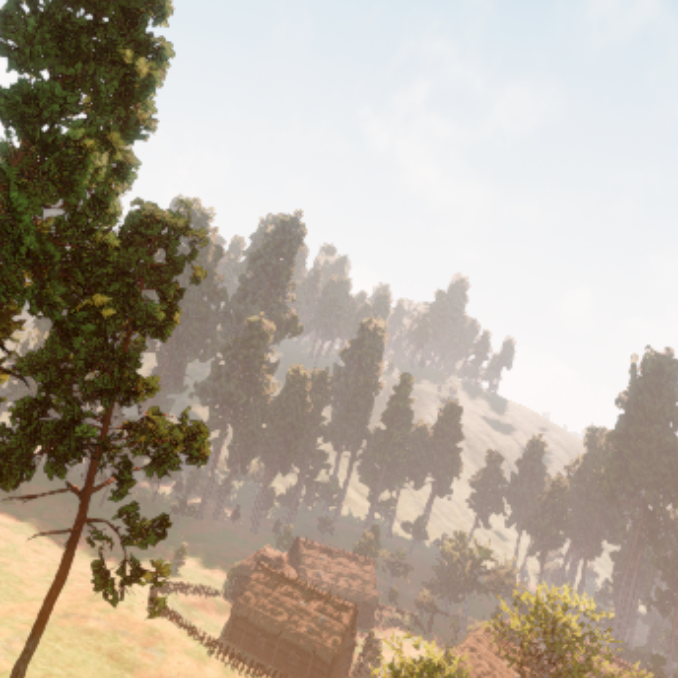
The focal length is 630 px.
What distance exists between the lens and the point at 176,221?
3324 centimetres

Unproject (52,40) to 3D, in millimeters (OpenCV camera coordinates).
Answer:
(-13212, -13774, 25782)

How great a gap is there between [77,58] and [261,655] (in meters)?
67.2

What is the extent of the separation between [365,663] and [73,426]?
59800 millimetres

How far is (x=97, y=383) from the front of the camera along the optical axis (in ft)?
96.9

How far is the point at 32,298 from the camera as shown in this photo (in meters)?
26.6

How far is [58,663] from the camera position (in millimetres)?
52970

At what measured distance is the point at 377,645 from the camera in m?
78.6

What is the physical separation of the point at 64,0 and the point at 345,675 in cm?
7577

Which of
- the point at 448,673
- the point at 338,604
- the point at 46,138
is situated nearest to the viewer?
the point at 46,138

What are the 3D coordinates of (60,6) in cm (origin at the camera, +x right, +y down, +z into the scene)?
(-1486, -1771, 2956)

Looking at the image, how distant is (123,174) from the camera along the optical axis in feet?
97.4

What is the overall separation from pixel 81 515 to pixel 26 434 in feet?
17.4

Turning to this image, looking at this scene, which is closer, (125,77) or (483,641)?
(125,77)

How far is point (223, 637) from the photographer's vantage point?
7697 cm

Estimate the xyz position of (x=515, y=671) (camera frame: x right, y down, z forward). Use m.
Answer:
(18.15, 34.16, 78.04)

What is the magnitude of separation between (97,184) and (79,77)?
584 centimetres

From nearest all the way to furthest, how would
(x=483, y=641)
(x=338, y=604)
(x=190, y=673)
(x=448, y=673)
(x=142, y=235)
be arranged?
(x=142, y=235) < (x=448, y=673) < (x=190, y=673) < (x=338, y=604) < (x=483, y=641)

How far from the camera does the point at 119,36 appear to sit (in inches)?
1128

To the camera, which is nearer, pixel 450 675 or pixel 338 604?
pixel 450 675

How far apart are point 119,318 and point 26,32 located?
1517 centimetres

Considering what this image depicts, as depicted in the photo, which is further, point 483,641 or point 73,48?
point 483,641

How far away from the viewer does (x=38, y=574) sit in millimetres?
69465
